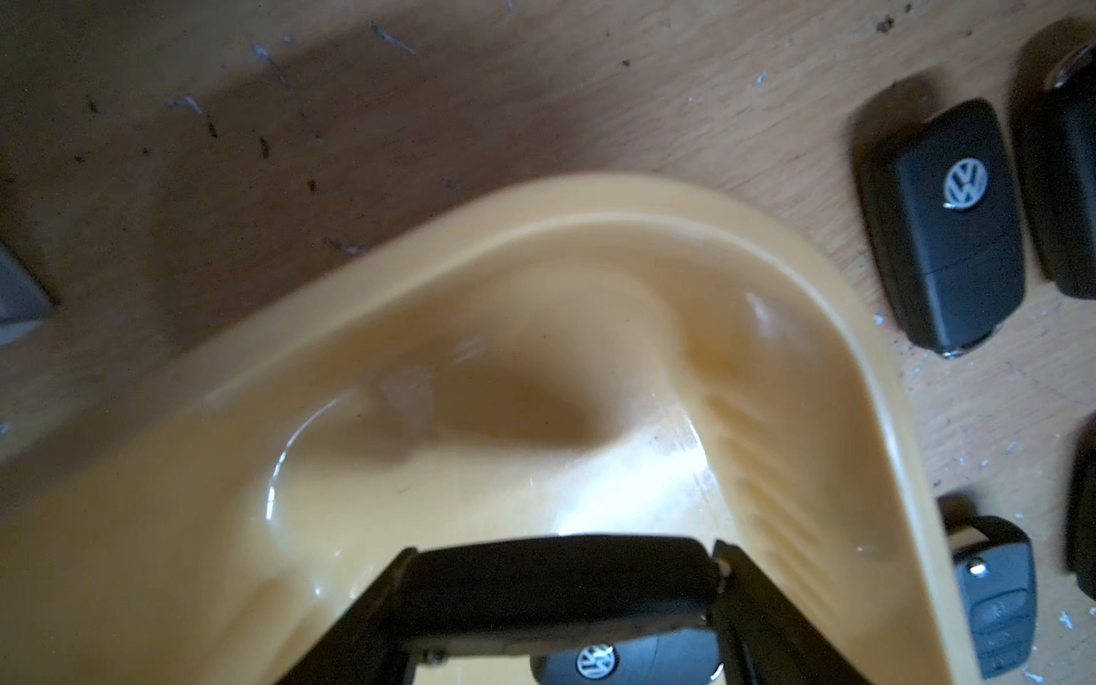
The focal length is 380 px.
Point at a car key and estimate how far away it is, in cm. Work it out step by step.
Location: (938, 189)
Edges: (919, 127), (979, 344)
Span in the image = √((979 − 919)² + (344 − 127)²) = 225 px
Actual span ≈ 6.4 cm
Depth = focal length × actual span ÷ span in the image = 380 × 6.4 ÷ 225 = 10.8 cm
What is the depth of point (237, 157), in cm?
9.7
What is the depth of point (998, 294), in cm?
11.4
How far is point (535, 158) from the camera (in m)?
0.106
